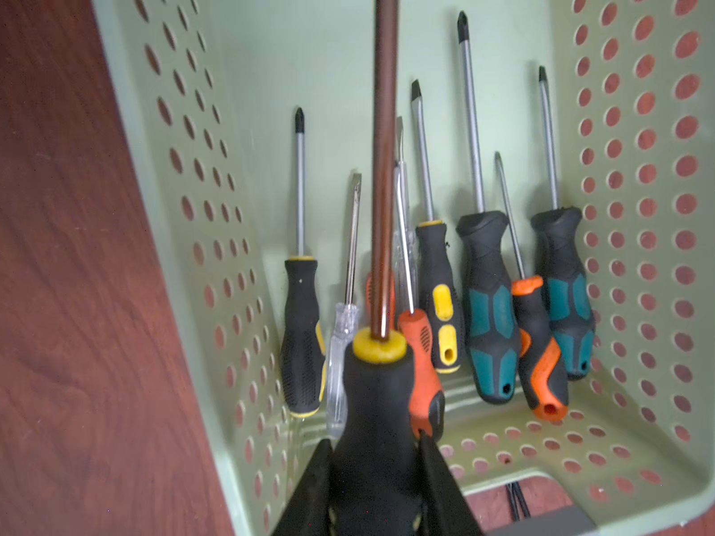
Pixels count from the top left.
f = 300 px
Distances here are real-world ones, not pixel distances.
The vector from pixel x=591, y=382 to pixel x=217, y=403 has a length of 21.9 cm.
Subtracting the depth of pixel x=157, y=198 from that of pixel x=663, y=386 gives 5.1 cm.
The distance from the camera to pixel x=619, y=261 is 16.4 cm.
